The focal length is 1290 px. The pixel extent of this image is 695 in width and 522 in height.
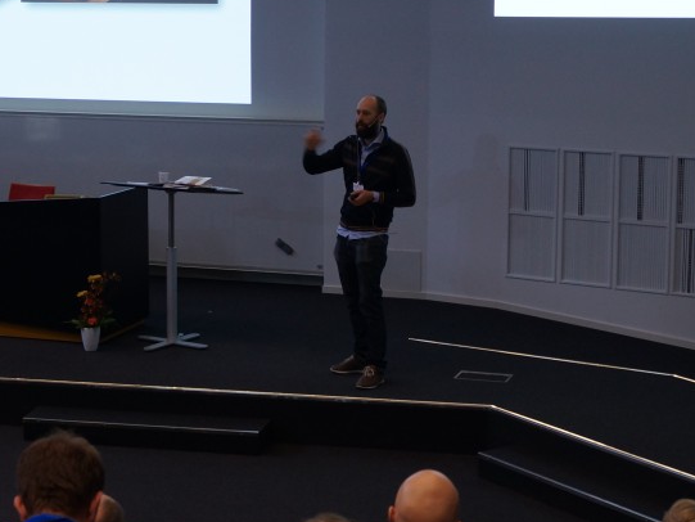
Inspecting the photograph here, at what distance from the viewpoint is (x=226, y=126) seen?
9.88m

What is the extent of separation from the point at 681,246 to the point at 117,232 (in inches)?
138

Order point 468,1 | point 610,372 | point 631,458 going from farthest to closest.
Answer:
point 468,1
point 610,372
point 631,458

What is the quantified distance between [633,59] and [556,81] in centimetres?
55

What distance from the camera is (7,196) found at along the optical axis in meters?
10.5

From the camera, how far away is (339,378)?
7.04 m

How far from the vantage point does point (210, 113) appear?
32.7ft

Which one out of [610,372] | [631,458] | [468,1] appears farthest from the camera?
[468,1]

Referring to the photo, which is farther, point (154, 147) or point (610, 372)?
point (154, 147)

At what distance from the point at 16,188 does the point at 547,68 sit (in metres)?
3.92

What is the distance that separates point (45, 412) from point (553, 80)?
3922 mm

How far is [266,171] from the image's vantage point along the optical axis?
9841mm

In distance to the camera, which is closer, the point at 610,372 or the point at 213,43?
the point at 610,372

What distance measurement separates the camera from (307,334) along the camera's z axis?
8145 millimetres

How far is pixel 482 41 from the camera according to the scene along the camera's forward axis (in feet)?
28.8

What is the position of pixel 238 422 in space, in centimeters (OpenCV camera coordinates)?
(-57, 84, 675)

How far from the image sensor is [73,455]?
9.80ft

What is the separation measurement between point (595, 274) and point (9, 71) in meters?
5.00

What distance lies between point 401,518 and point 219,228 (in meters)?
6.85

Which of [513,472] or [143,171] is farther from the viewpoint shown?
[143,171]

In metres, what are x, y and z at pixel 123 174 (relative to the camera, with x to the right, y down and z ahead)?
(-1.78, -0.69, 10.21)

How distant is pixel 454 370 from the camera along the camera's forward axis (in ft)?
23.9

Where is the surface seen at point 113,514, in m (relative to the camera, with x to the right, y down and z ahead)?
(-0.62, 0.67, 3.43)
